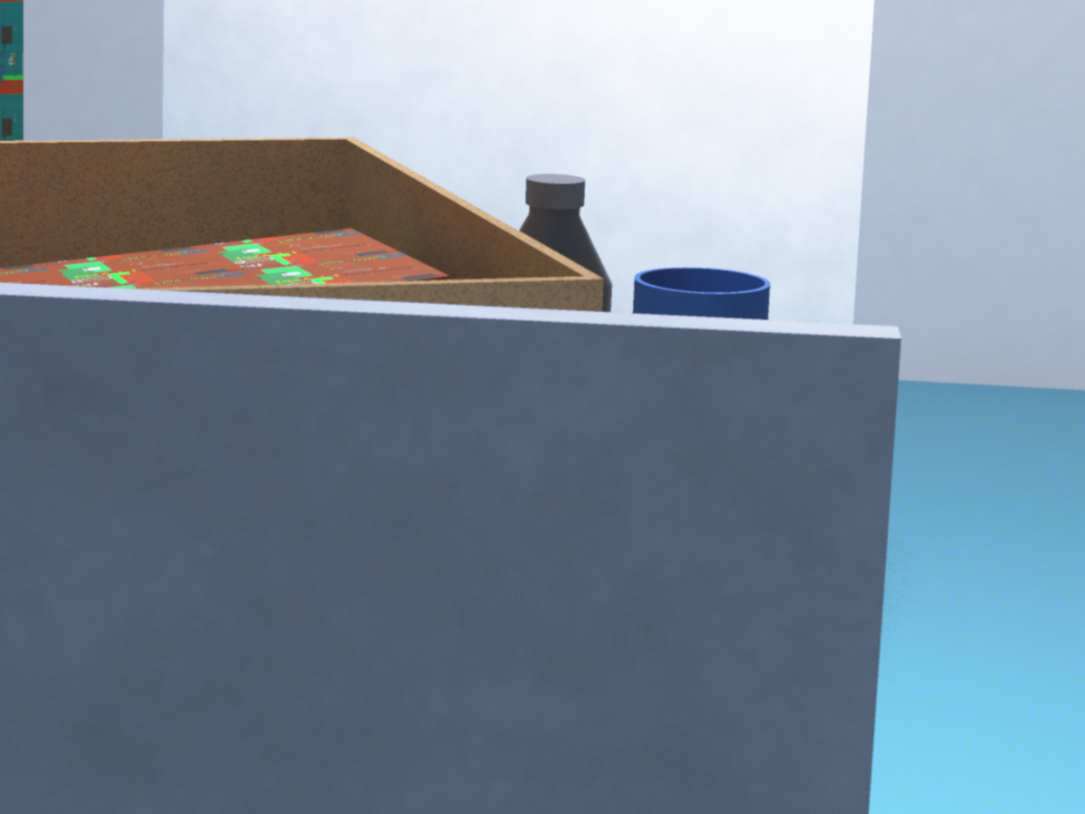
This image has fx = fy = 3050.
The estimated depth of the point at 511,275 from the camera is 1.40 m.
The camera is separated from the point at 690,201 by 3.06 m.
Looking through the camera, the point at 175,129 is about 3.07 m away.
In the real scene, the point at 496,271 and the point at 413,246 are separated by 0.14 m, point to point.
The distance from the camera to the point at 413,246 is 1.55 m.
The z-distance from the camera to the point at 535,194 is 1.53 m.
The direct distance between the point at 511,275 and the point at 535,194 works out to 0.13 m.
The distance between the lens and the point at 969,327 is 5.05 m.
